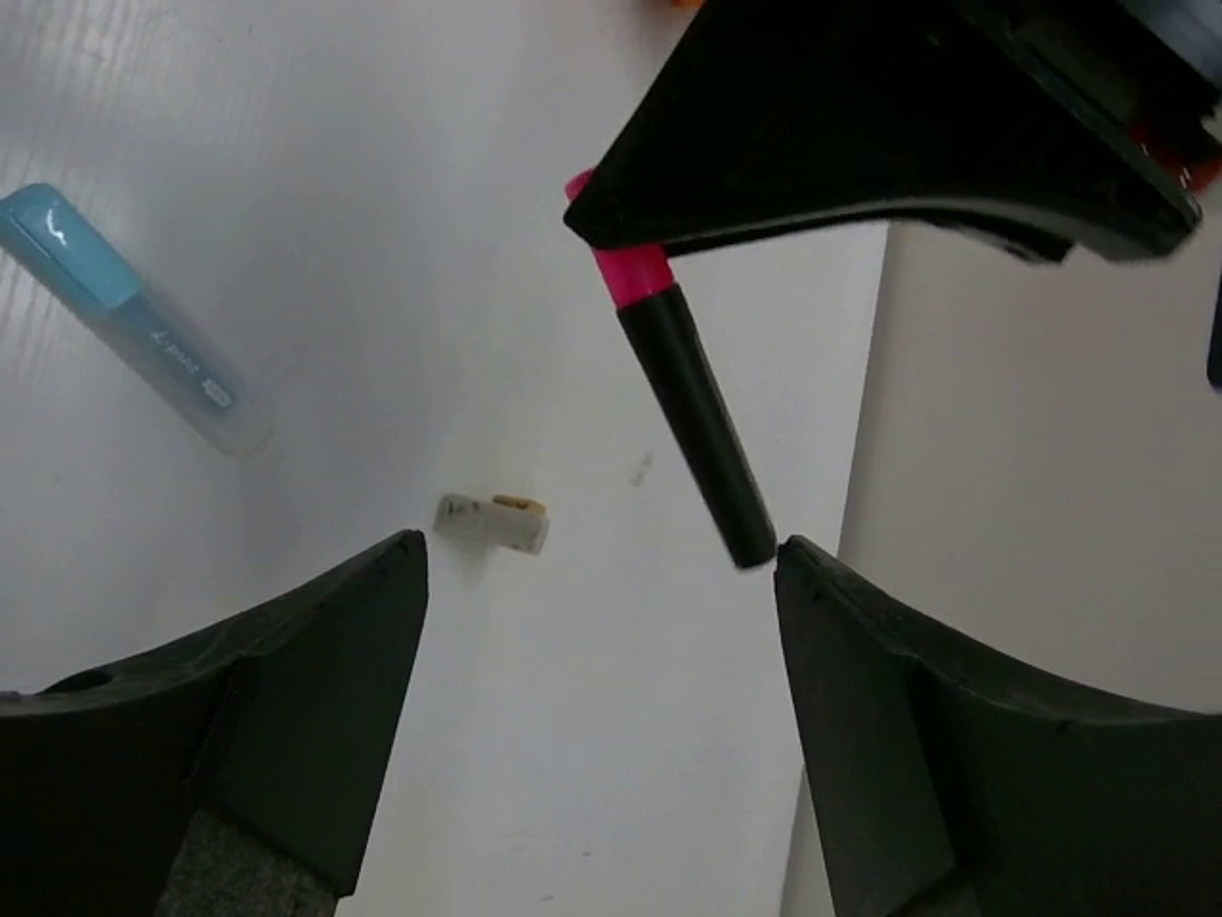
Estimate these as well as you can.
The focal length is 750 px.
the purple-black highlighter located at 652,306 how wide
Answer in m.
about 0.014 m

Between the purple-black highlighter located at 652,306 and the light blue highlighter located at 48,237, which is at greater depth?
the light blue highlighter

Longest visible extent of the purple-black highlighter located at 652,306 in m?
about 0.083 m

